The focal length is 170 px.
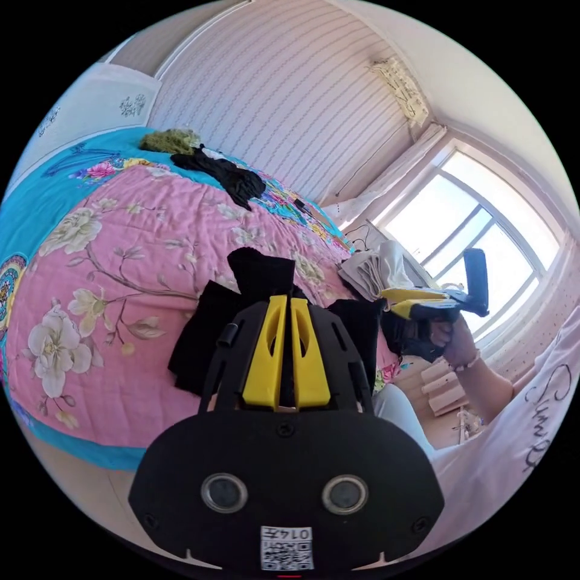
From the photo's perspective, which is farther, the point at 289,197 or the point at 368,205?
the point at 368,205

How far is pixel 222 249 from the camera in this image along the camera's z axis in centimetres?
37.5

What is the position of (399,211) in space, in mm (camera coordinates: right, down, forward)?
(1334, -1058, 1735)

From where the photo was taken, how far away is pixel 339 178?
1.69 m

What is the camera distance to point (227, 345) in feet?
0.26

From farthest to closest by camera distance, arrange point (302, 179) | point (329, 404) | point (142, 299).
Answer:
point (302, 179), point (142, 299), point (329, 404)

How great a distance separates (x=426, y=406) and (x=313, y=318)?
1880mm

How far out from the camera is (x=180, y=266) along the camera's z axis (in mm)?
266

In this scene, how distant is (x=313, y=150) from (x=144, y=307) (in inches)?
77.10

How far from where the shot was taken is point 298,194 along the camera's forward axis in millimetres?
1580

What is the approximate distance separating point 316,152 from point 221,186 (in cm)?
137.9

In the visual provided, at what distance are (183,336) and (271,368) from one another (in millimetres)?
188

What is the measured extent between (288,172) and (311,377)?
77.69 inches

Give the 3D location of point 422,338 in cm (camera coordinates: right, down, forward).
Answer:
(53.7, 17.4, 57.0)

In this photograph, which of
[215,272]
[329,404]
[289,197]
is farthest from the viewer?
[289,197]

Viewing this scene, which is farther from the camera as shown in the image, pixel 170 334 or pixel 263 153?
pixel 263 153

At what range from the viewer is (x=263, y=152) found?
127.2 cm

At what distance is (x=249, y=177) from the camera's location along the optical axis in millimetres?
773

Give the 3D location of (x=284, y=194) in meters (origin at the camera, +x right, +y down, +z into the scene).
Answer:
(-0.065, -0.808, 1.210)

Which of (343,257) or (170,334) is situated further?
(343,257)

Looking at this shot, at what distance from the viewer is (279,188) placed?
4.134 ft

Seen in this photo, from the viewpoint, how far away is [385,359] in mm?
565

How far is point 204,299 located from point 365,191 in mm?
2299
